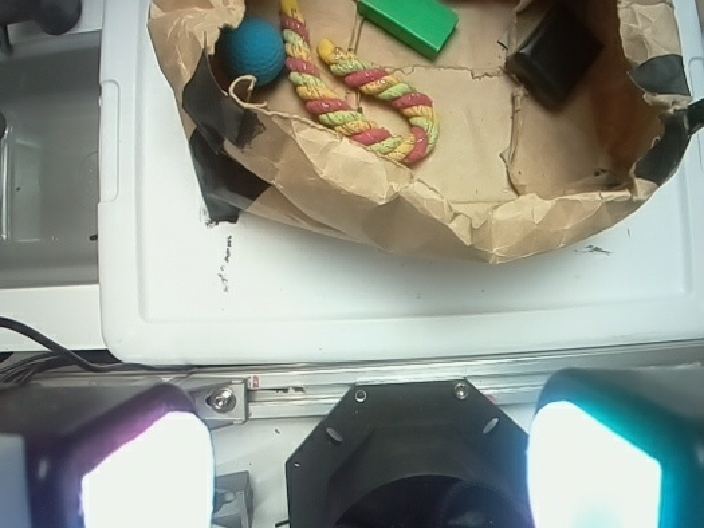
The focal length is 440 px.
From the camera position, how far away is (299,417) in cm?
27.9

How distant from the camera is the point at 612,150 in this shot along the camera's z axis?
0.274 meters

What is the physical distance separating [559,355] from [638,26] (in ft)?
0.615

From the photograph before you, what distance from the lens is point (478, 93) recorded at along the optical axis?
0.940 ft

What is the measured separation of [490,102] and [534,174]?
0.184ft

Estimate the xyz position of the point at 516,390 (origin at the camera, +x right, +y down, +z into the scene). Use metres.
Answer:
(0.102, 0.079, 0.273)

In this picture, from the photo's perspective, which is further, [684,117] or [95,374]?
[95,374]

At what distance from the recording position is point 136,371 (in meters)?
0.288

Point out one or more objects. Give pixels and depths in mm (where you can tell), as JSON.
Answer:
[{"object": "white lid", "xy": [419, 290]}, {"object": "box", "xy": [557, 54], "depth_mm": 267}, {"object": "black hexagonal plate", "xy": [405, 476]}, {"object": "ball", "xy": [254, 48], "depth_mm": 264}, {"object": "rope", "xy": [377, 81]}]

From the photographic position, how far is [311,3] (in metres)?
0.288

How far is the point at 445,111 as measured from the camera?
28.6 cm

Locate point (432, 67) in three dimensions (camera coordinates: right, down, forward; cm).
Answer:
(5.3, -13.1, 28.8)

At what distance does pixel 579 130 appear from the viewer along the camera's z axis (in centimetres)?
28.2

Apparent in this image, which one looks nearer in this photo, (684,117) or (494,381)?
(684,117)

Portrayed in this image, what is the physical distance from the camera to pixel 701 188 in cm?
27.0

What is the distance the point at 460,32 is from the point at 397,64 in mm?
49

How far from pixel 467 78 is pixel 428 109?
0.037 meters
